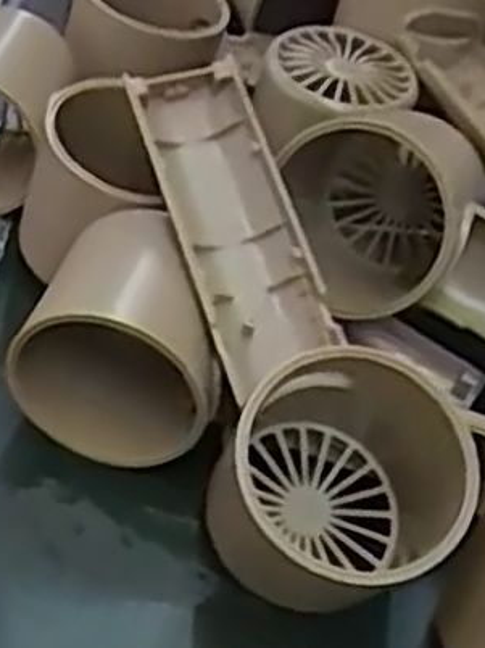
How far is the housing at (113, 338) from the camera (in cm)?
32.5
